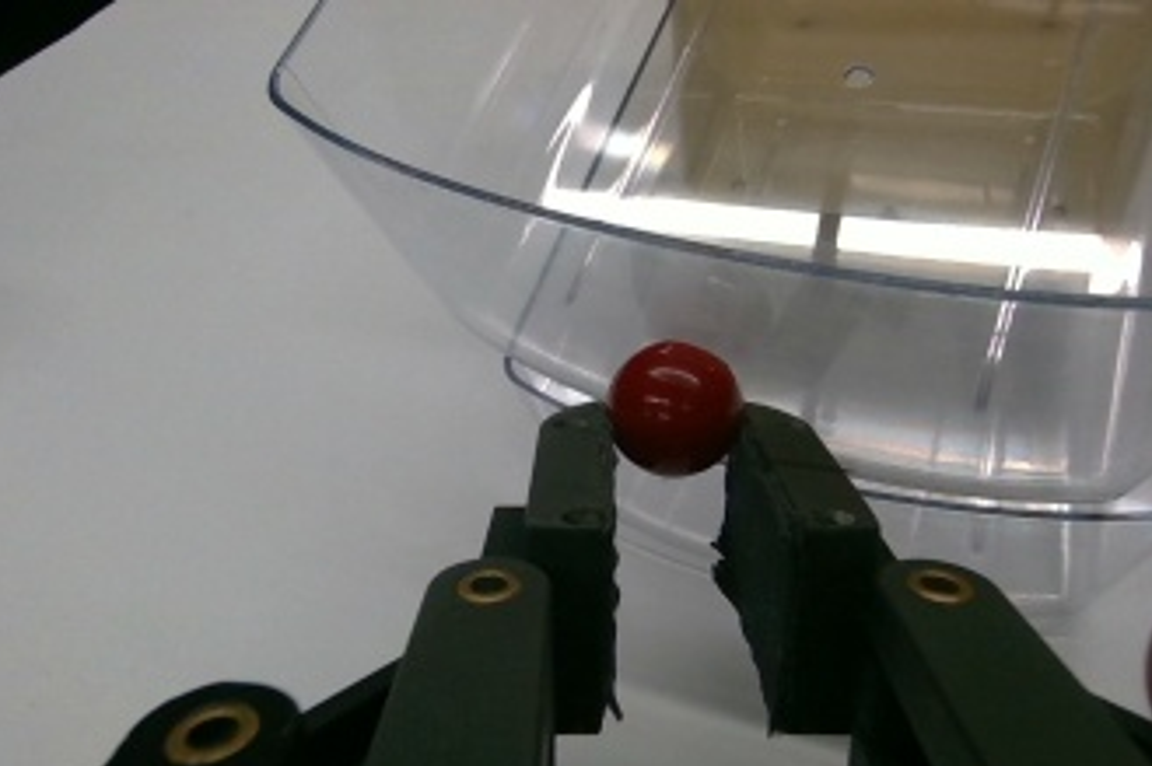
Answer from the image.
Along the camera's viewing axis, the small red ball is 107 mm out.
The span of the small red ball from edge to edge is 20 mm.
